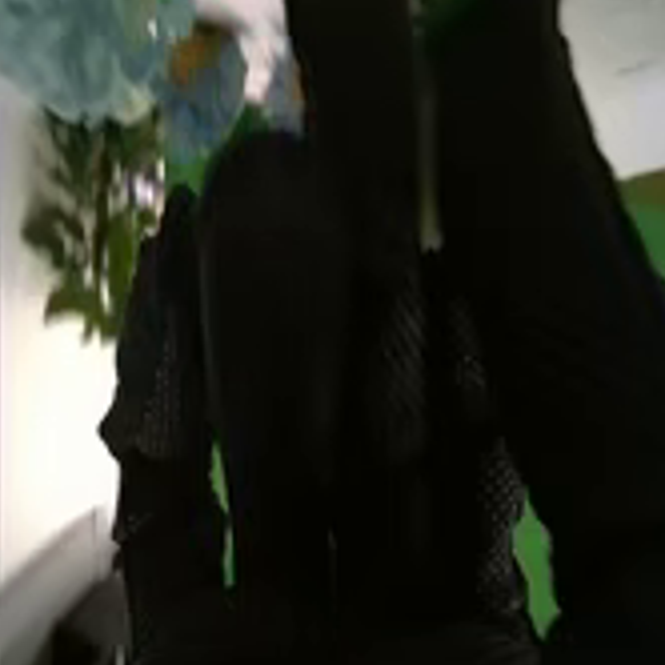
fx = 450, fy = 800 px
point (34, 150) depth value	262 cm
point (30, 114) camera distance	256 cm
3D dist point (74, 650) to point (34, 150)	194 cm
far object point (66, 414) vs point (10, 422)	point (66, 414)
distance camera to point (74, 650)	311 cm
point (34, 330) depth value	275 cm
